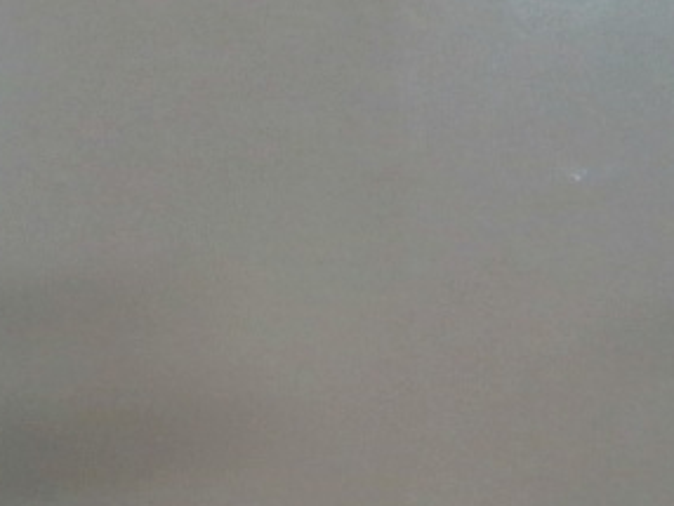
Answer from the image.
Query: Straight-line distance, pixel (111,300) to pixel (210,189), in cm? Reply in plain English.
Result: It's about 8.7 centimeters.
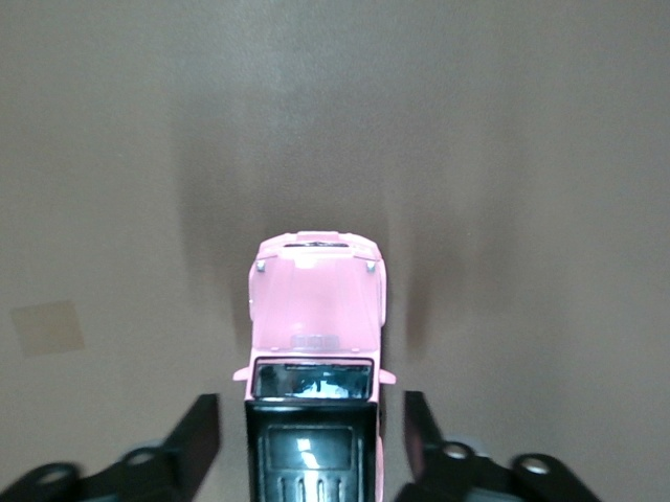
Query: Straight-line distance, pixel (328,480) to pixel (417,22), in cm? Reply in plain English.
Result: It's about 15.3 centimeters.
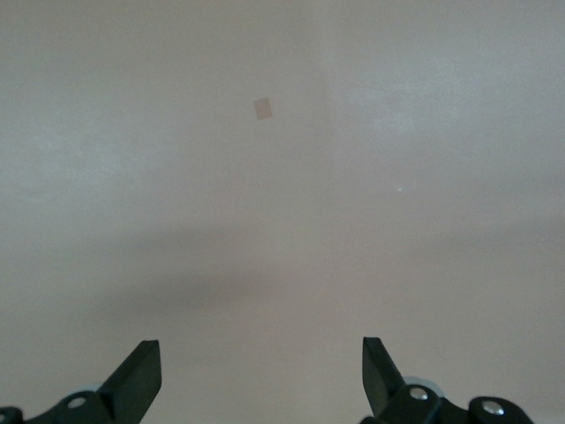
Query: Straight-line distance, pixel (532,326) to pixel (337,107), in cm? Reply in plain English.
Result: It's about 47.4 centimeters.
